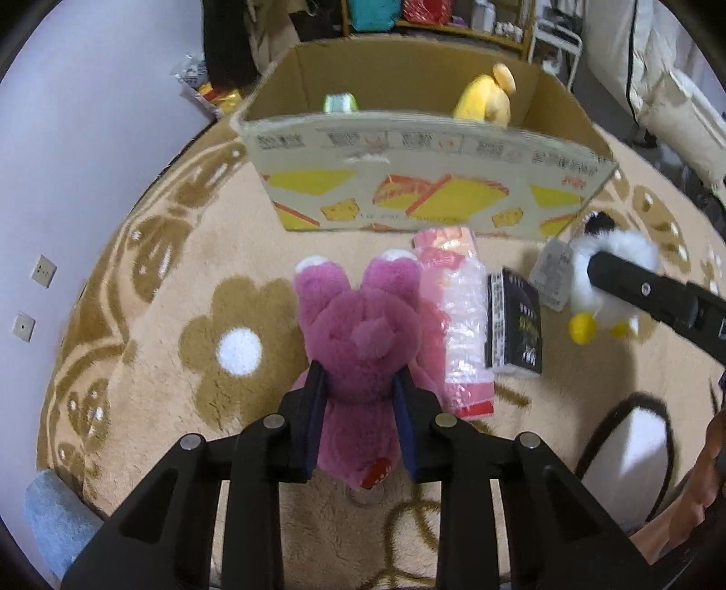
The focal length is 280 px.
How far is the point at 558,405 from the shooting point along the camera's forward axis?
0.156 m

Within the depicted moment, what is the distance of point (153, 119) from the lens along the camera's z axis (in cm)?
68.7

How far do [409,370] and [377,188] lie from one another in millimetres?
116

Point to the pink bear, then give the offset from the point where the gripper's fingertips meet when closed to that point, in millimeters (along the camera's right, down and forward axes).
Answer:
(359, 336), offset (0, -19, -22)

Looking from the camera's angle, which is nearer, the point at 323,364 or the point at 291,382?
the point at 323,364

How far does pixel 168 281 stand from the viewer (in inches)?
8.35

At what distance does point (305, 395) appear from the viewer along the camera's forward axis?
0.095 m

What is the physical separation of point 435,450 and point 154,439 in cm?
20.9

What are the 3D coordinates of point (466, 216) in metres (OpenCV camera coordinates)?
(0.080, -0.060, 0.192)

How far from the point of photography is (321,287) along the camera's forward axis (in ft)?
0.424

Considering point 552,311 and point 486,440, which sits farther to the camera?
point 552,311

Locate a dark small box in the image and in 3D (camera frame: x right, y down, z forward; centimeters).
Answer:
[515, 327], at (9.5, 1.9, 15.0)

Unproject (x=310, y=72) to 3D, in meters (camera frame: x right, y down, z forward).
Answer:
(-0.045, -0.208, 0.197)

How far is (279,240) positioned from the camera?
0.222m

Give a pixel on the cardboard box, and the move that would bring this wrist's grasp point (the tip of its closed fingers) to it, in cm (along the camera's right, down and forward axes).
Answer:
(409, 182), offset (3.1, -10.6, 3.2)

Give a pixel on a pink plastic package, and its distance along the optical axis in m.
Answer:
(458, 318), 0.168 m

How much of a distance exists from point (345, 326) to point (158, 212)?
0.287m

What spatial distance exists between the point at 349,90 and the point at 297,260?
176 mm

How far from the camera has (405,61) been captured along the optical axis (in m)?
0.184

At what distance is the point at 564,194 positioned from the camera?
0.493ft
